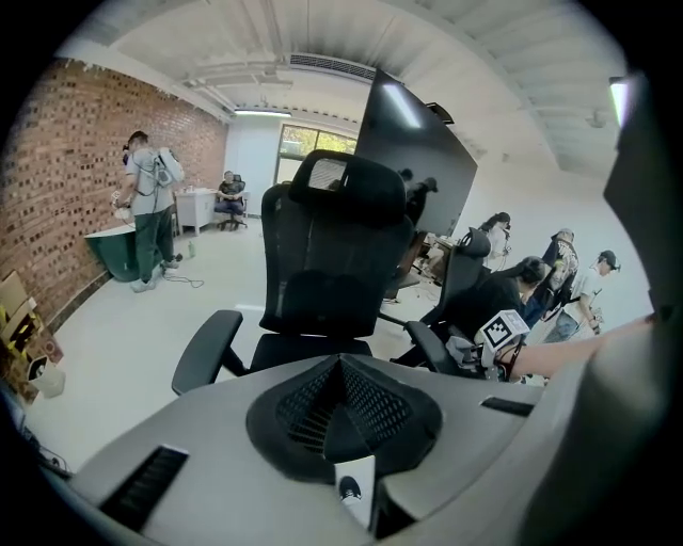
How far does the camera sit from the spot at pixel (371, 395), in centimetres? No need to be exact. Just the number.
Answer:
7
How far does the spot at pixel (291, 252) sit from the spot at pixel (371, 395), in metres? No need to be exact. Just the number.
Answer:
0.48
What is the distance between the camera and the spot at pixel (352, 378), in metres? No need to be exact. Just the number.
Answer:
0.08
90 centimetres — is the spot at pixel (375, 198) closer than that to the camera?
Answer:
Yes
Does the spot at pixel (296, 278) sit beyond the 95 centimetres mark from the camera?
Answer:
No
